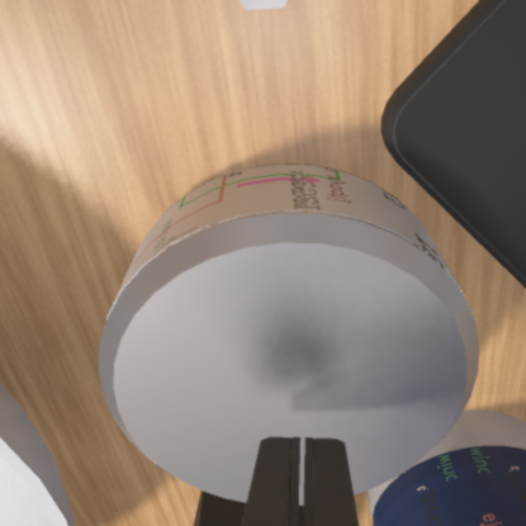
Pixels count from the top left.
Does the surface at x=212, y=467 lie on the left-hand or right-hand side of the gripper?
left
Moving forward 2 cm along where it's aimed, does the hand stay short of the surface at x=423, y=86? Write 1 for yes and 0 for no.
1
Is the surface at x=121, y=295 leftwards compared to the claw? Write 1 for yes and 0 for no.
1
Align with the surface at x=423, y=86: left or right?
right
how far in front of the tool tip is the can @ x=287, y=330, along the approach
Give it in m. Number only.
0.010
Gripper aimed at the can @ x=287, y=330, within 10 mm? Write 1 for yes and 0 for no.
0
